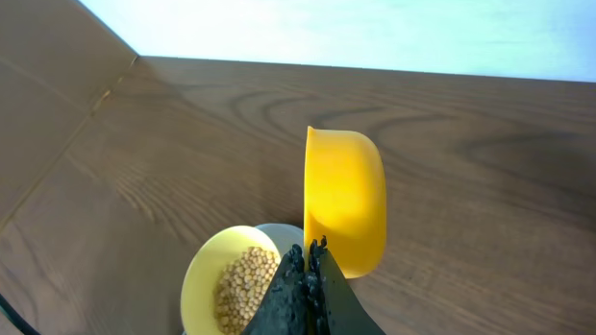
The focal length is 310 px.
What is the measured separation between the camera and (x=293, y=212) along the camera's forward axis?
40.7 cm

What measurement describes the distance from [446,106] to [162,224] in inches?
18.05

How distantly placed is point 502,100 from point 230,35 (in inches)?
18.06

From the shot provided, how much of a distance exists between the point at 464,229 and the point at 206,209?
1.163 ft

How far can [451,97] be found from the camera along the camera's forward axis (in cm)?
38.3

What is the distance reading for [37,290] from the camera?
0.586 meters

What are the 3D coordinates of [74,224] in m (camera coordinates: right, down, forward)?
(-0.460, 0.117, 0.637)

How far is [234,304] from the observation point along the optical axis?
1.072 ft

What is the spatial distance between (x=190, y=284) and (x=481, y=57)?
1.354ft

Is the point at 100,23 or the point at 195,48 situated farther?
the point at 100,23

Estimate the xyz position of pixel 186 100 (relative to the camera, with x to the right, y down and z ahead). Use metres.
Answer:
(-0.242, -0.146, 0.672)

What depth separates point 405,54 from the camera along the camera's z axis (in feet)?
1.343

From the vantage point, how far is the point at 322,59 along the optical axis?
0.510 metres

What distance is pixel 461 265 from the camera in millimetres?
293

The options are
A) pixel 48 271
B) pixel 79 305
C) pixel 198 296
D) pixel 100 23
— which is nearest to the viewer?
pixel 198 296

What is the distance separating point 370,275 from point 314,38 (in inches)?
13.60

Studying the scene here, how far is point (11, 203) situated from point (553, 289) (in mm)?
1075

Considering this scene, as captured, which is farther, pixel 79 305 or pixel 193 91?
pixel 193 91

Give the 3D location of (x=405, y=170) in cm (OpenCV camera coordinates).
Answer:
(12.5, 0.3, 36.5)

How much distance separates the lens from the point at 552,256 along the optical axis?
266 mm

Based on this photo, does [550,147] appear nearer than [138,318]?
Yes

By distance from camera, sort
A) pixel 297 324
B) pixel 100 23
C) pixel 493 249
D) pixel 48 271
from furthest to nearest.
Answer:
pixel 100 23 → pixel 48 271 → pixel 493 249 → pixel 297 324

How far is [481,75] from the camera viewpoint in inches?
14.96
